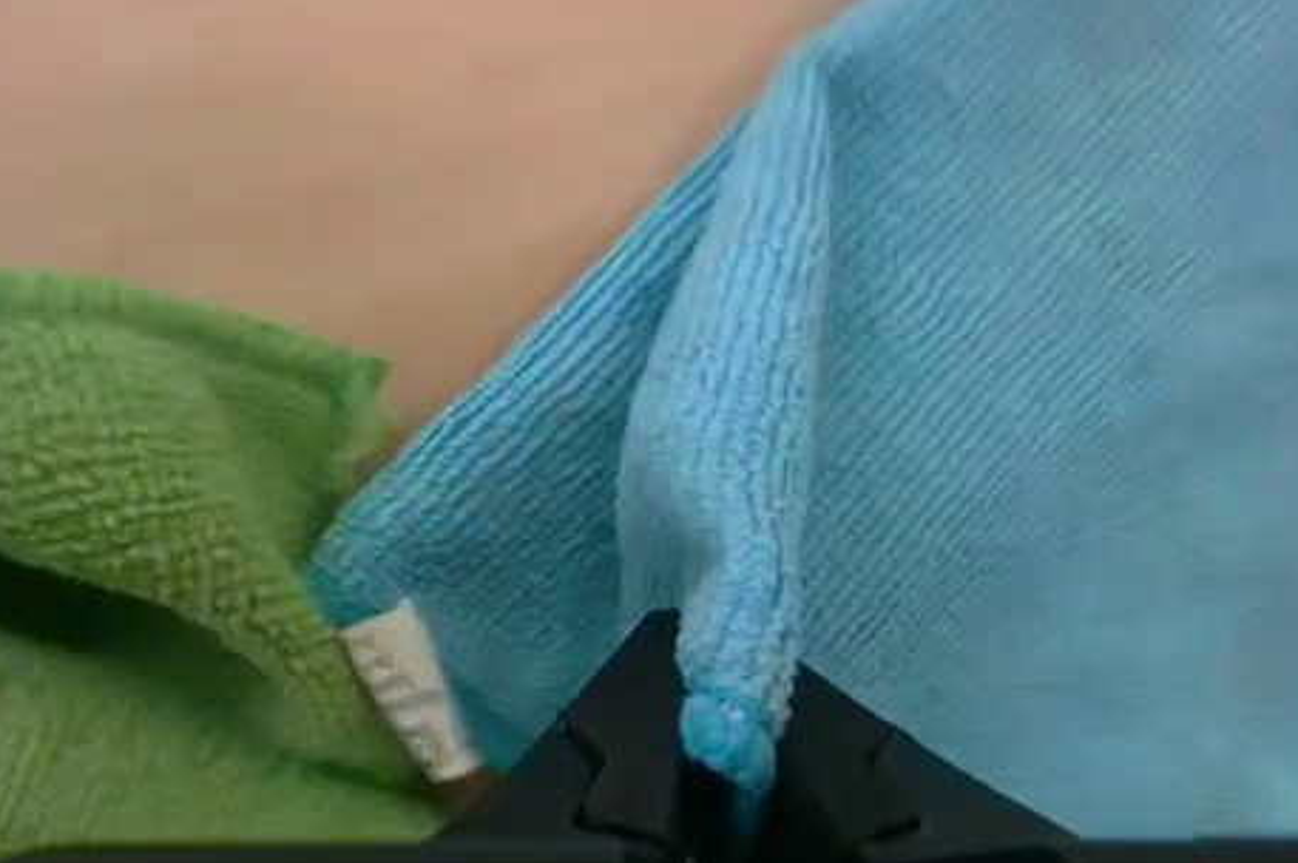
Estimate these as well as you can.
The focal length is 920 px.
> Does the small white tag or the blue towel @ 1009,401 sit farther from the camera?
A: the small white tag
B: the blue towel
B
